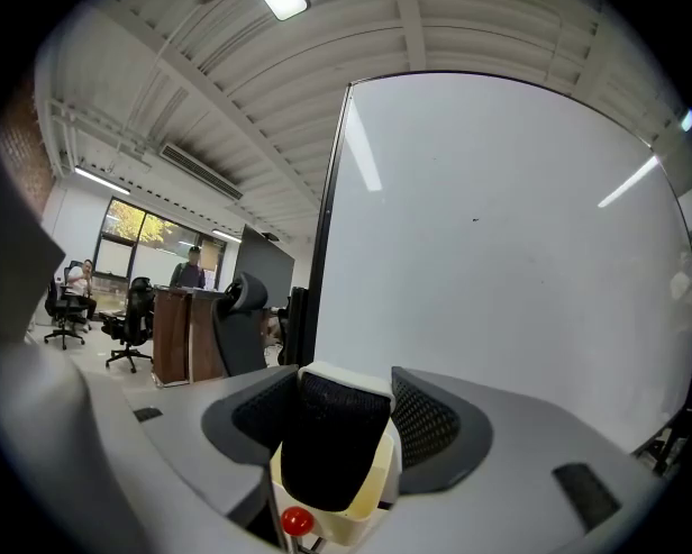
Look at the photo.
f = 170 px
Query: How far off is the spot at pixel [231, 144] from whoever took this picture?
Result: ~57.9 inches
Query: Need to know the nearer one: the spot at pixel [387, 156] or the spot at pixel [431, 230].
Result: the spot at pixel [431, 230]
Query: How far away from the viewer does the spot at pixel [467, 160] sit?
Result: ~7.5 inches
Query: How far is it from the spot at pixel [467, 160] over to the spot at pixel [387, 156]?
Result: ~4.9 inches
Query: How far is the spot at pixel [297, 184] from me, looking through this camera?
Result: ~86.1 inches
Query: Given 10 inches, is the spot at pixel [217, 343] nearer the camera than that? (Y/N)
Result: N
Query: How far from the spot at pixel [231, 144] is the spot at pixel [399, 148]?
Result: ~91.7 inches
